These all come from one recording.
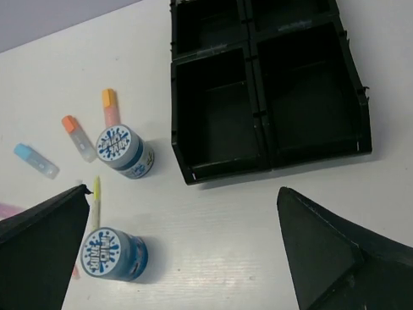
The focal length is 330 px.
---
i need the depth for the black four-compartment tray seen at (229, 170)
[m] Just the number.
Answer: 0.447
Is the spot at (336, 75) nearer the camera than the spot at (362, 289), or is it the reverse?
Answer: spot at (362, 289)
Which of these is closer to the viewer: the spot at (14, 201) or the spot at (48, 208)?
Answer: spot at (48, 208)
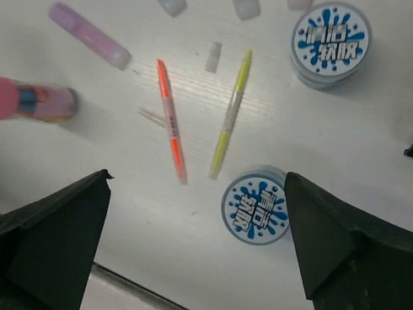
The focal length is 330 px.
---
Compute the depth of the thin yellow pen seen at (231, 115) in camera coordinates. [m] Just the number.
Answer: 0.357
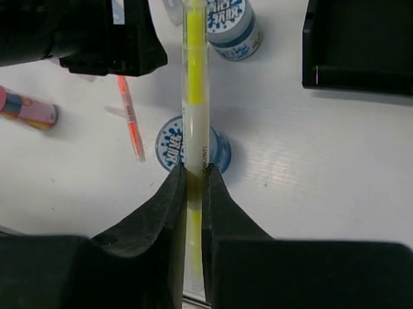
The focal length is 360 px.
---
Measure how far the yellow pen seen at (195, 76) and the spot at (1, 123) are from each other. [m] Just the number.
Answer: 0.565
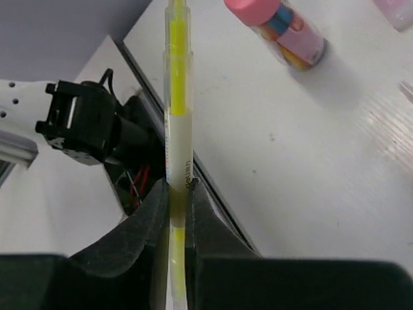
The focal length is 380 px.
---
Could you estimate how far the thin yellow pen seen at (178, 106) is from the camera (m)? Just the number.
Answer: 0.122
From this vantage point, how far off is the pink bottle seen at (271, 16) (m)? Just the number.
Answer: 0.324
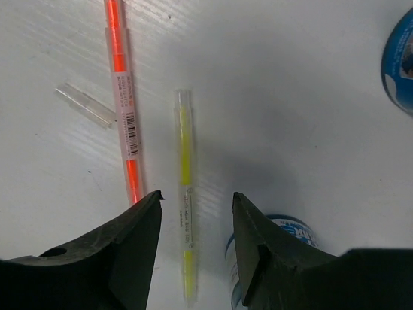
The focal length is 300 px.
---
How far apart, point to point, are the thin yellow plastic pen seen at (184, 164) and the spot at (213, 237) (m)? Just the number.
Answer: 0.057
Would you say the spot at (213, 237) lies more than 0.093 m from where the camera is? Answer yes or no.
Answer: yes
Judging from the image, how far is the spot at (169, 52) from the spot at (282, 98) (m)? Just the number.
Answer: 0.066
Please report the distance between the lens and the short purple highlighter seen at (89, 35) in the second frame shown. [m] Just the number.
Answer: 0.380
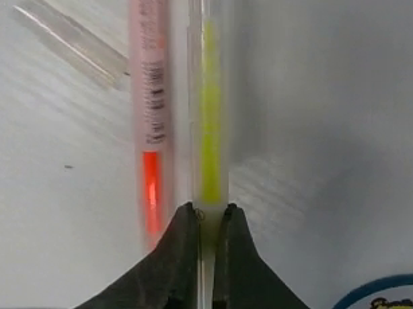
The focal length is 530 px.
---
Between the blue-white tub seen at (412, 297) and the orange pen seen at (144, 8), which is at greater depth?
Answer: blue-white tub
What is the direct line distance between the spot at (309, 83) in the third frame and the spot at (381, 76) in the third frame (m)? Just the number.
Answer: 0.070
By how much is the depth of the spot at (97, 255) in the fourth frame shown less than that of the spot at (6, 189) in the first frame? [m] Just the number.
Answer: 0.538
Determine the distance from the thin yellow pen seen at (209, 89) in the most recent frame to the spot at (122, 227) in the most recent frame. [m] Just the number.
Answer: 0.056
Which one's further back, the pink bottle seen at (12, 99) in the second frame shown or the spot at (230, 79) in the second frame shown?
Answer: spot at (230, 79) in the second frame shown
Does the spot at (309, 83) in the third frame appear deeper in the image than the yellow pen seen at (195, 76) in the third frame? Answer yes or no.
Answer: yes
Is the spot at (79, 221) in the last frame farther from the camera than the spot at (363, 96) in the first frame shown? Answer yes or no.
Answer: no
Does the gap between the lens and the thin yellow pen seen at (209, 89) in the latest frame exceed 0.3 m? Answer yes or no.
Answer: no
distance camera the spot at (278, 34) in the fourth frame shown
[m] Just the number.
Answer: 0.341
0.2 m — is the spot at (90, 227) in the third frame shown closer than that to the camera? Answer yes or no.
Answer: no
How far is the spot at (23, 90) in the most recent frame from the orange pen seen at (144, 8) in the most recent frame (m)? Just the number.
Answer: 0.045
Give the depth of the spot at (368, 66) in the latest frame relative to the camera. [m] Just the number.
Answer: 0.150
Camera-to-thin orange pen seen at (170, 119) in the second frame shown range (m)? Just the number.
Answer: 0.369
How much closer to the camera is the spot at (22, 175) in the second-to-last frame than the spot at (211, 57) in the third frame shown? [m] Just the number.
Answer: 0.281
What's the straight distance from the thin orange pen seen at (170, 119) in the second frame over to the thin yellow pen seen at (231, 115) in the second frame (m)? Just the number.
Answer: 0.069
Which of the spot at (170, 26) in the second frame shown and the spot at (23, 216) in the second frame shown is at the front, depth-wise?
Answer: spot at (23, 216) in the second frame shown
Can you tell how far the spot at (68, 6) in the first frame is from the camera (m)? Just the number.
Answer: 0.709
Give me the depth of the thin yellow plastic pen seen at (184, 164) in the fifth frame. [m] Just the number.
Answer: 0.178
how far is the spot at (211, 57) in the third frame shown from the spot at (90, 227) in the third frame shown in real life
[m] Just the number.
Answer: 0.274
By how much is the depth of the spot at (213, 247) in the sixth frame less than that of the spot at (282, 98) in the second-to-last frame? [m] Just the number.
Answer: 0.056
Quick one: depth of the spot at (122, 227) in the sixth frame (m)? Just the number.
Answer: 0.177
